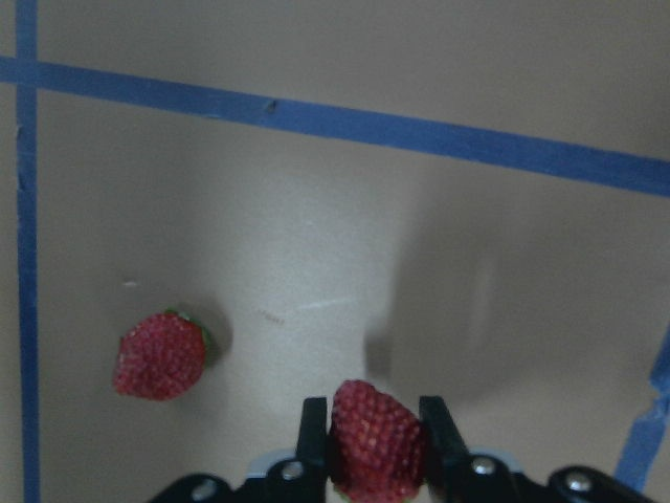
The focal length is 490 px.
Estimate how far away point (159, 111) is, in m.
0.171
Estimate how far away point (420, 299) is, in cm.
16.1
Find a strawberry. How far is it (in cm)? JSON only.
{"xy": [377, 434], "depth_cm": 13.0}
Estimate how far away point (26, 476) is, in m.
0.229
